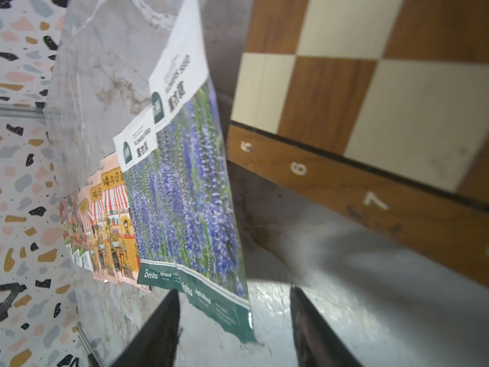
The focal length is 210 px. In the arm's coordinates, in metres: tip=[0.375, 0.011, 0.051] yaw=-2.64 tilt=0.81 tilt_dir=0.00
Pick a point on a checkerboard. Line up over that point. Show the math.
Checkerboard: at (393, 87)
Spot straight below the gripper: (277, 269)
Gap right in the picture ≈ 0.052 m
Gap up in the picture ≈ 0.079 m
Picture right, in the arm's axes = (cos(yaw), sin(yaw)) = (cos(-2.64), sin(-2.64)) = (-0.877, -0.481)
Picture up, in the arm's axes = (-sin(yaw), cos(yaw)) = (0.481, -0.877)
Move = gap right · picture right + gap up · picture up = 0.052 · (-0.877, -0.481) + 0.079 · (0.481, -0.877) = (-0.008, -0.094) m
Goal = tip + move = (0.375, 0.011) + (-0.008, -0.094) = (0.367, -0.083) m
Length of the move = √((-0.008)² + (-0.094)²) = 0.094 m
Lined up before the move (within 0.02 m)? 0.094 ≥ 0.02, so no
